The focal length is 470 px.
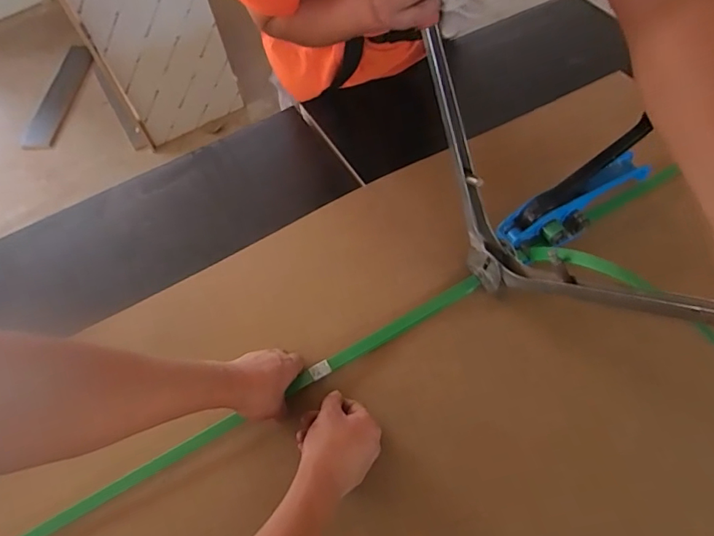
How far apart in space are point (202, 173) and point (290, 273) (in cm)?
27.1

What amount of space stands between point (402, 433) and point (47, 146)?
202.7 cm

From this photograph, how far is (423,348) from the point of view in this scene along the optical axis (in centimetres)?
63.4

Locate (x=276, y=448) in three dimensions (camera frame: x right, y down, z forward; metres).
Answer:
(-0.096, 0.216, 0.567)

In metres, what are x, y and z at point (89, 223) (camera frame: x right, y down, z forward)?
(-0.448, -0.075, 0.793)

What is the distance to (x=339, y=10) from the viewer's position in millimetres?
574

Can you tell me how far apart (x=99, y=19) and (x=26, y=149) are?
2.550ft

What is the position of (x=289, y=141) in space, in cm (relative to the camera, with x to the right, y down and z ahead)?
(-12.0, -22.7, 84.7)

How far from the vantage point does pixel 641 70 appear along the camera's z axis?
44.0 centimetres

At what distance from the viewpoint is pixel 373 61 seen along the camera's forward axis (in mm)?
818

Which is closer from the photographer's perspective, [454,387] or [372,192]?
[454,387]

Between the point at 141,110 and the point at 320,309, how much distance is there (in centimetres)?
145.6

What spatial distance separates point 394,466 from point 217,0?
62.77 inches

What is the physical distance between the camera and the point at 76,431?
0.330 metres

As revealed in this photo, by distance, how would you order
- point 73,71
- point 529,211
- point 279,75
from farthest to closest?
point 73,71
point 279,75
point 529,211

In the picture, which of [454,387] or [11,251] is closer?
[454,387]

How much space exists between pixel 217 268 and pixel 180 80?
1.302 metres

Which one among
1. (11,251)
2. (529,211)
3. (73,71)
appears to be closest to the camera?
(529,211)

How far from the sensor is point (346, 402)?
0.575 meters

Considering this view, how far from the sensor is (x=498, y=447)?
1.877 feet

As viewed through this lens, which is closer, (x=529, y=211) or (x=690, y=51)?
(x=690, y=51)

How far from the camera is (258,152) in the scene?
833mm

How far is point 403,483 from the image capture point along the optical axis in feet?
1.820
